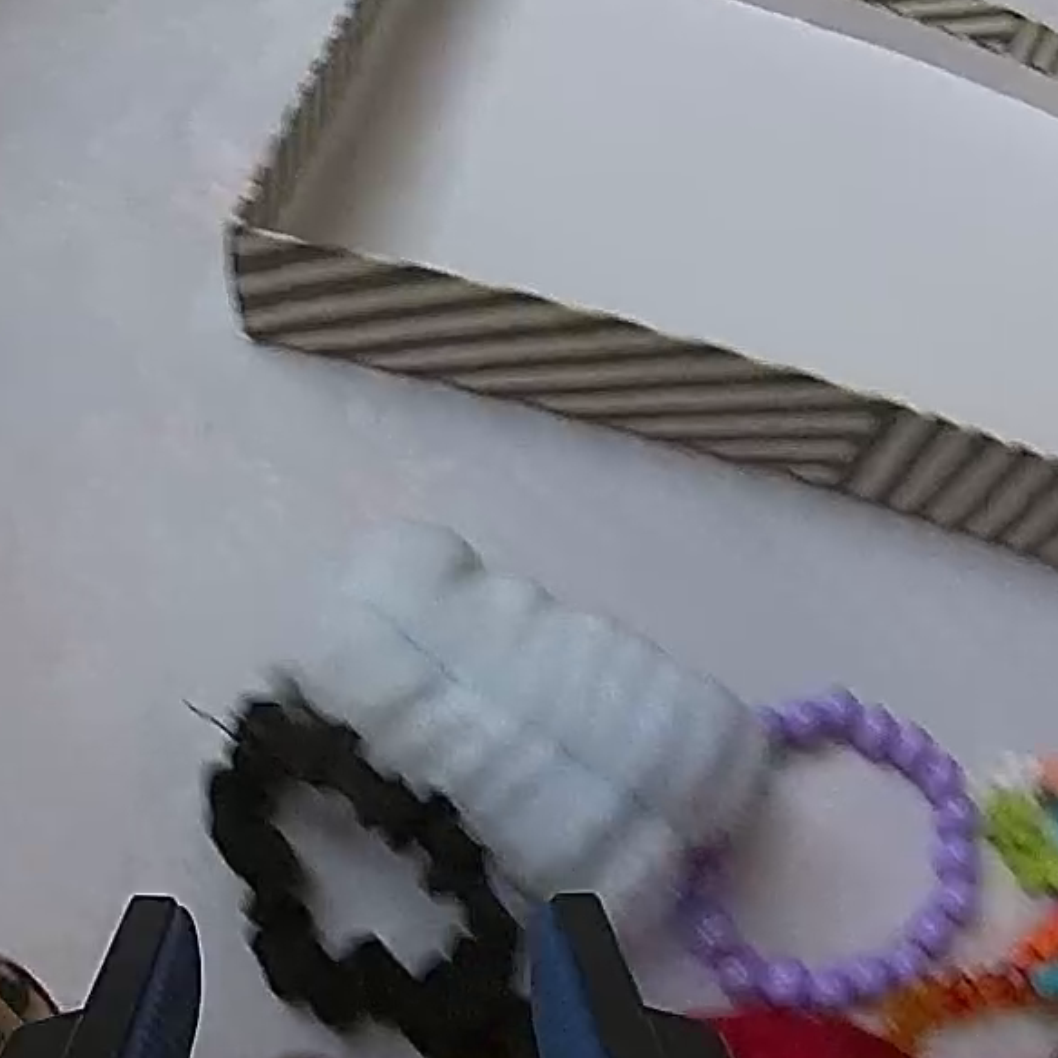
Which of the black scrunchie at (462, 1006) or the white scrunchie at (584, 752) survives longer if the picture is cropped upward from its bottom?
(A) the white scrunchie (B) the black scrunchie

A

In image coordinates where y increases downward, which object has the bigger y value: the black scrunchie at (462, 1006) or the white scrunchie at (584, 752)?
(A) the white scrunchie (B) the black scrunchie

B

